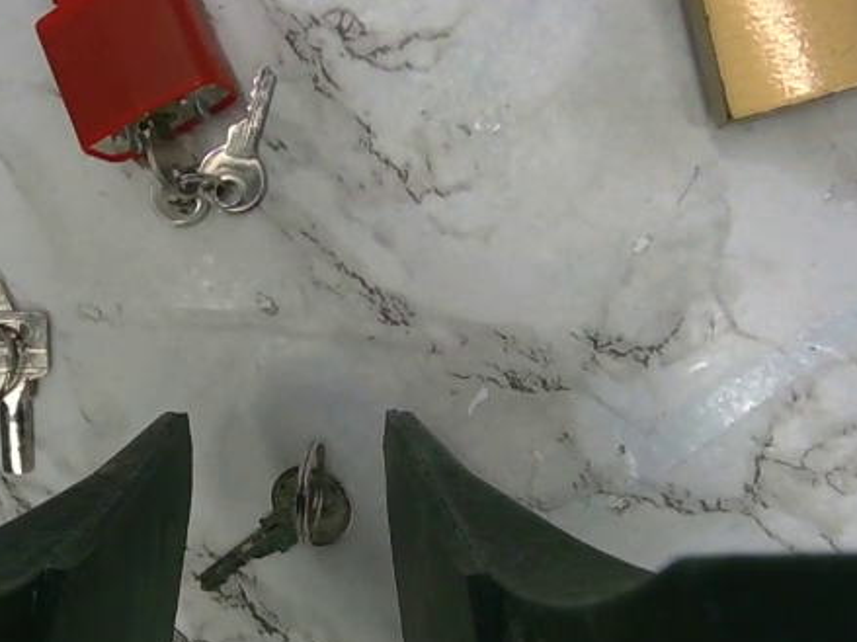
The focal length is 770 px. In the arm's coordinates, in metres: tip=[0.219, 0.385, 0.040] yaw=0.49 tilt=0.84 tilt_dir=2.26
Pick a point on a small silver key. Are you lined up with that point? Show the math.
Small silver key: at (284, 525)
Spot straight below the gripper: (315, 410)
Gap right in the picture ~ -0.008 m
Gap up in the picture ~ -0.028 m
Picture right, in the arm's axes = (cos(yaw), sin(yaw)) = (cos(0.49), sin(0.49)) = (0.882, 0.471)
Picture up, in the arm's axes = (-sin(yaw), cos(yaw)) = (-0.471, 0.882)
Move = gap right * picture right + gap up * picture up = -0.008 * (0.882, 0.471) + (-0.028) * (-0.471, 0.882) = (0.006, -0.028) m
New position = tip + move = (0.219, 0.385) + (0.006, -0.028) = (0.225, 0.357) m
Length of the move = sqrt(0.006**2 + (-0.028)**2) = 0.029 m
Lined up (within 0.02 m)? 0.029 >= 0.02, so no
